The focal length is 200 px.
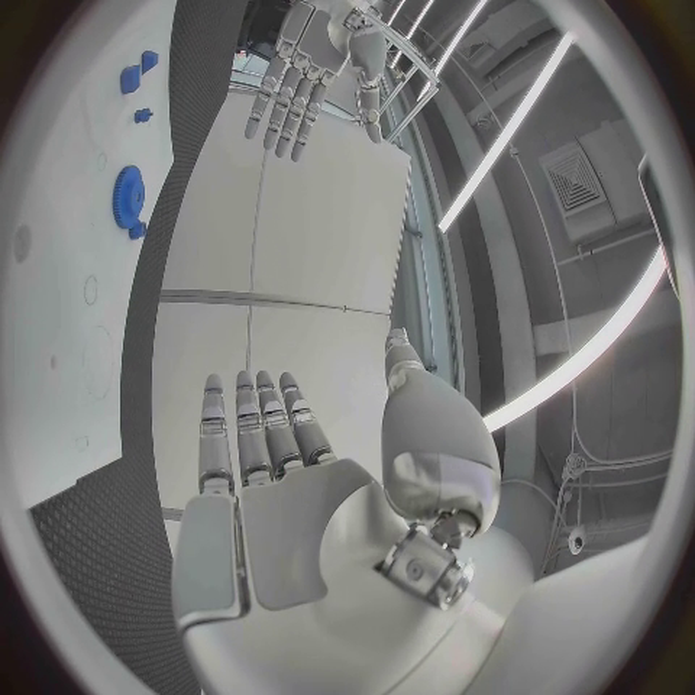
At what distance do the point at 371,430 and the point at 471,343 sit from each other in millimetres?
1280

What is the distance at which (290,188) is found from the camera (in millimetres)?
910

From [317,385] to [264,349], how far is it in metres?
0.35

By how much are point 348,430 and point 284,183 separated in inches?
47.85

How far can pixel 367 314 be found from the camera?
1323mm

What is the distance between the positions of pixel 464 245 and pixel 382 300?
1364 millimetres

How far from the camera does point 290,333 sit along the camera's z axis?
1087 mm

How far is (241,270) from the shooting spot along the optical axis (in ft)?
3.08

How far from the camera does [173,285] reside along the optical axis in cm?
80.0

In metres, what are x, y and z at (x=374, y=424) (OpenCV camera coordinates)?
(0.225, 0.421, 1.267)

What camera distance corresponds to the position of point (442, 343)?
1.93 m

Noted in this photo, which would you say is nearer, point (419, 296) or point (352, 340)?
point (352, 340)

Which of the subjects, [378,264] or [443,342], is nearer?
[378,264]

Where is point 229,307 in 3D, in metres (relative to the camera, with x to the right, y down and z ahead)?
(-0.599, -0.169, 0.949)

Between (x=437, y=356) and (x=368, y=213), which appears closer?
(x=368, y=213)

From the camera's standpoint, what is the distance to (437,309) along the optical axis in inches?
78.42

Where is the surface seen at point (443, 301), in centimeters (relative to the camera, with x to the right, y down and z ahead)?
(108.8, -38.0, 188.4)

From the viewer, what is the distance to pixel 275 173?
0.85 m

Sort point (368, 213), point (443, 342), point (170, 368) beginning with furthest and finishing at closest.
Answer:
1. point (443, 342)
2. point (368, 213)
3. point (170, 368)

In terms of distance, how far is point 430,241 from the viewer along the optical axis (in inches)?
81.10

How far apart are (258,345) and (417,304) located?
70.36 inches

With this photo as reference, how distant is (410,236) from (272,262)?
6.115ft

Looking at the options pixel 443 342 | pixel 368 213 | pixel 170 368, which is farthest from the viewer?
pixel 443 342
